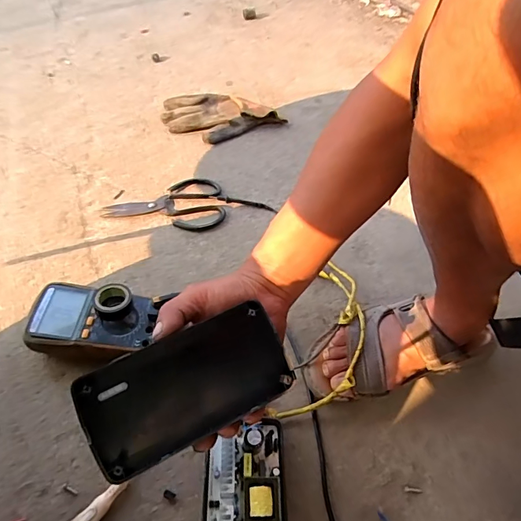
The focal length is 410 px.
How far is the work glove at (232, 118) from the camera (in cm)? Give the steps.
Edge pixels: (161, 118), (286, 119)
Physical span ≈ 26.7 cm
Span in pixels = √((286 − 161)² + (119 − 118)²) = 125 px
Depth = focal length × physical span / span in pixels = 410 × 26.7 / 125 = 87.6 cm
